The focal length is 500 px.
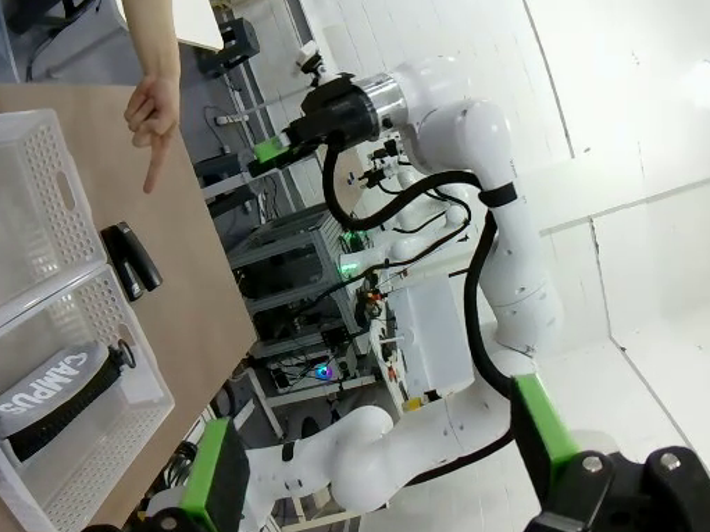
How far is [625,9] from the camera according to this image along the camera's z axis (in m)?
3.25

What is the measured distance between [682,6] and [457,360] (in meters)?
3.42

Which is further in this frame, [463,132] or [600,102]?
[600,102]

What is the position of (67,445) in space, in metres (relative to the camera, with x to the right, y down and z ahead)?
(-0.346, 0.215, 0.513)

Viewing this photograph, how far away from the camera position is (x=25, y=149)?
548 mm

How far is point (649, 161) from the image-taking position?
11.982 ft

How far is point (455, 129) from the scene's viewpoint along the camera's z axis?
0.63 m

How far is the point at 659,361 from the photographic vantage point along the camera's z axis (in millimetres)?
3689

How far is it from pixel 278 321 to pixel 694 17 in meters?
4.00

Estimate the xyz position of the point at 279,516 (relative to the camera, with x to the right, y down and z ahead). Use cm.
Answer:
(-44.4, 146.8, 270.4)

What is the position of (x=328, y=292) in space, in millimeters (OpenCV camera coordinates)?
(-131, 131, 2503)

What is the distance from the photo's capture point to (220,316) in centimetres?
98.9

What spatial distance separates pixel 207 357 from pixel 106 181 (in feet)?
1.20

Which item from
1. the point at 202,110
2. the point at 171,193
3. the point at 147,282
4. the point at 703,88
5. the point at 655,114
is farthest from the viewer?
the point at 655,114

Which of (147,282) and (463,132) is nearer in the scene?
(463,132)

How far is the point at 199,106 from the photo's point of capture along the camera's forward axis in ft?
10.60

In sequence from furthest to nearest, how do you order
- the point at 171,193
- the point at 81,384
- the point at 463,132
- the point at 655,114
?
the point at 655,114, the point at 171,193, the point at 463,132, the point at 81,384

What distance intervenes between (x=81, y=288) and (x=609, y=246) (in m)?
4.22

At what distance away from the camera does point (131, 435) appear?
0.57m

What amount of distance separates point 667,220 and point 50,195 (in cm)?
446.4

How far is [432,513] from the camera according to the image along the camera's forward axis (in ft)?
11.12

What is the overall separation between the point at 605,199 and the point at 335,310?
2.56 m

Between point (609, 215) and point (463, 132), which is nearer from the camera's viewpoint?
point (463, 132)
